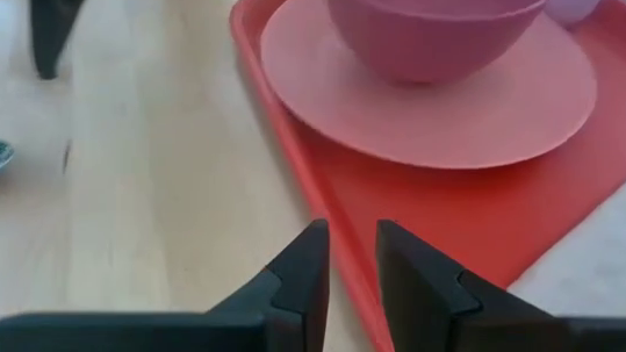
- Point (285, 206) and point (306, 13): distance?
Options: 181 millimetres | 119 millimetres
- 181 millimetres
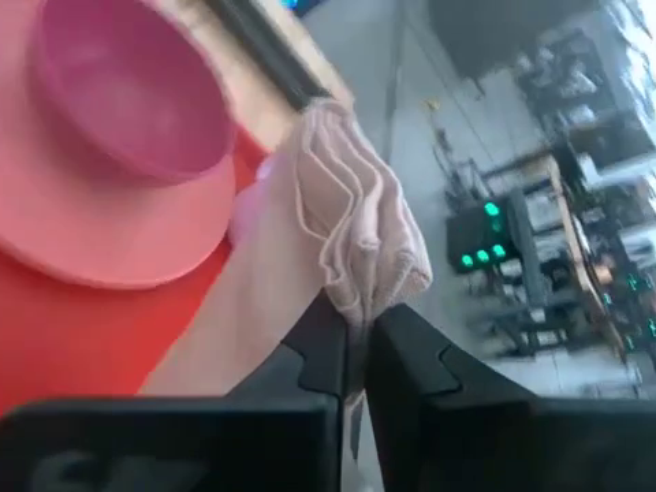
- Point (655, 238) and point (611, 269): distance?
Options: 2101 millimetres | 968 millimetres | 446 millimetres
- 446 millimetres
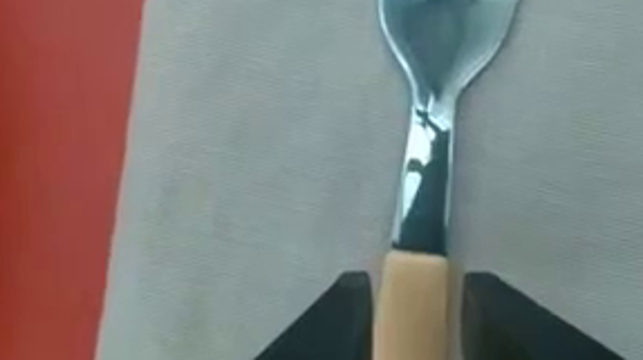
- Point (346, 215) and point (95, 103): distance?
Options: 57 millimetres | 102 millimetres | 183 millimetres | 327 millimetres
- 57 millimetres
